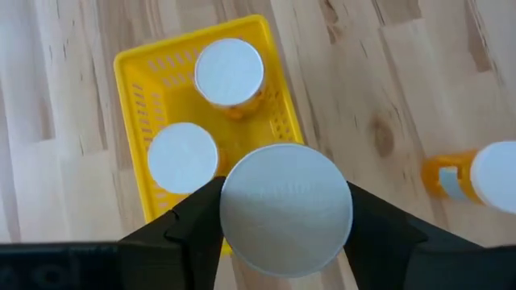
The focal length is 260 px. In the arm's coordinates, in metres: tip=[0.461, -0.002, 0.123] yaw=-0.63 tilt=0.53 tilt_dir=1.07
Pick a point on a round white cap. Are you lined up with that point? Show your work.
Round white cap: at (287, 205)
Spot straight below the gripper: (283, 192)
Offset right in the image ≈ 0.001 m
Offset up in the image ≈ -0.004 m
Image right, in the arm's axes = (cos(yaw), sin(yaw)) = (cos(-0.63), sin(-0.63)) = (0.808, -0.589)
Image up, in the arm's axes = (-sin(yaw), cos(yaw)) = (0.589, 0.808)
Move = offset right · image right + offset up · image up = 0.001 · (0.808, -0.589) + (-0.004) · (0.589, 0.808) = (-0.002, -0.004) m
New position = tip + move = (0.461, -0.002) + (-0.002, -0.004) = (0.459, -0.006) m
Distance to move = √((-0.002)² + (-0.004)²) = 0.004 m
Lined up (within 0.02 m)? 0.004 < 0.02, so yes
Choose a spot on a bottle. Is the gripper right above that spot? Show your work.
Bottle: at (472, 176)
Spot straight below the gripper: (283, 192)
Offset right in the image ≈ 0.120 m
Offset up in the image ≈ 0.011 m
Image right, in the arm's axes = (cos(yaw), sin(yaw)) = (cos(-0.63), sin(-0.63)) = (0.808, -0.589)
Image up, in the arm's axes = (-sin(yaw), cos(yaw)) = (0.589, 0.808)
Move = offset right · image right + offset up · image up = 0.120 · (0.808, -0.589) + 0.011 · (0.589, 0.808) = (0.103, -0.062) m
New position = tip + move = (0.461, -0.002) + (0.103, -0.062) = (0.564, -0.064) m
Distance to move = √(0.103² + (-0.062)²) = 0.120 m
Lined up (within 0.02 m)? 0.120 ≥ 0.02, so no
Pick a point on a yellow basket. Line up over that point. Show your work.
Yellow basket: at (162, 101)
Spot straight below the gripper: (283, 192)
Offset right in the image ≈ -0.104 m
Offset up in the image ≈ 0.080 m
Image right, in the arm's axes = (cos(yaw), sin(yaw)) = (cos(-0.63), sin(-0.63)) = (0.808, -0.589)
Image up, in the arm's axes = (-sin(yaw), cos(yaw)) = (0.589, 0.808)
Move = offset right · image right + offset up · image up = -0.104 · (0.808, -0.589) + 0.080 · (0.589, 0.808) = (-0.037, 0.126) m
New position = tip + move = (0.461, -0.002) + (-0.037, 0.126) = (0.424, 0.124) m
Distance to move = √((-0.037)² + 0.126²) = 0.131 m
Lined up before the move (within 0.02 m)? 0.131 ≥ 0.02, so no
